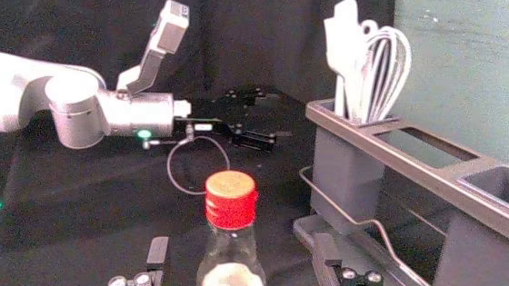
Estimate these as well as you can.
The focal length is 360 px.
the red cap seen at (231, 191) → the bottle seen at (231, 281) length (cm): 6.2
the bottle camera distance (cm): 22.0
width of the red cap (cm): 3.0
